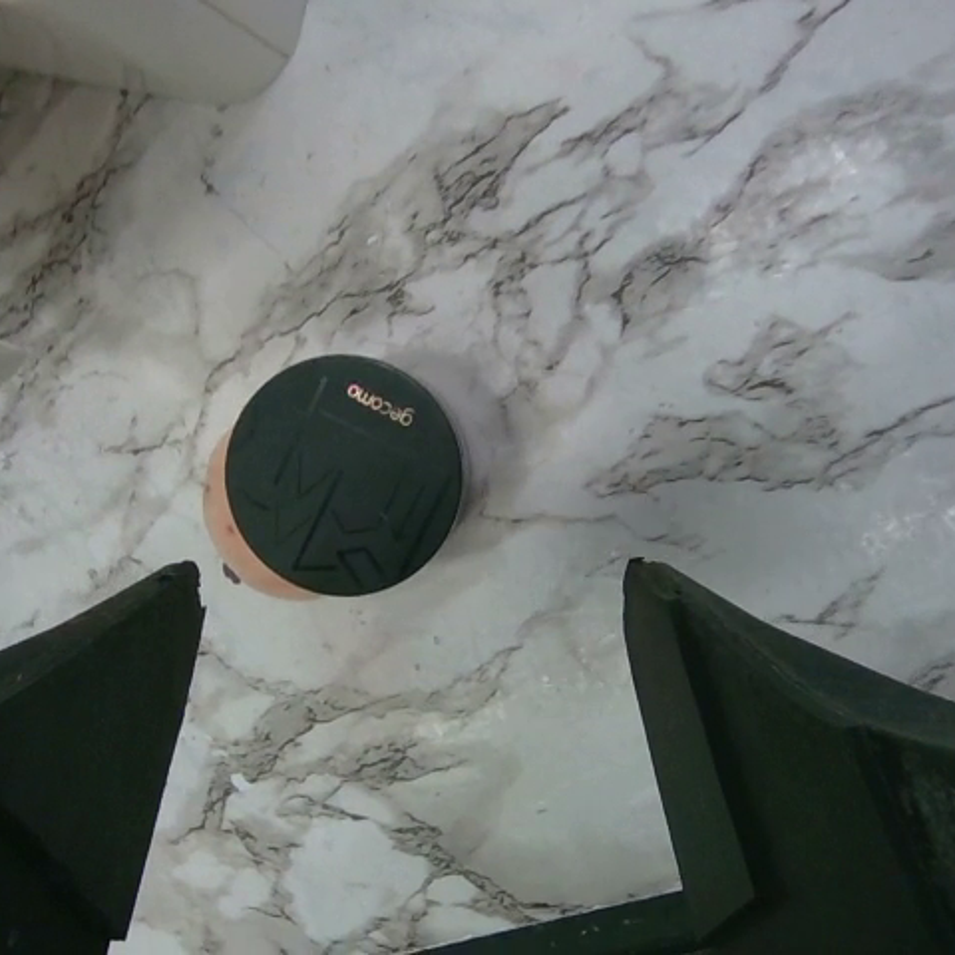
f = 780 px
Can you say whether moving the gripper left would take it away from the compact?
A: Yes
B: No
B
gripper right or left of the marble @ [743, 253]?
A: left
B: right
A
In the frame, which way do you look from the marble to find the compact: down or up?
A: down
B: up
A
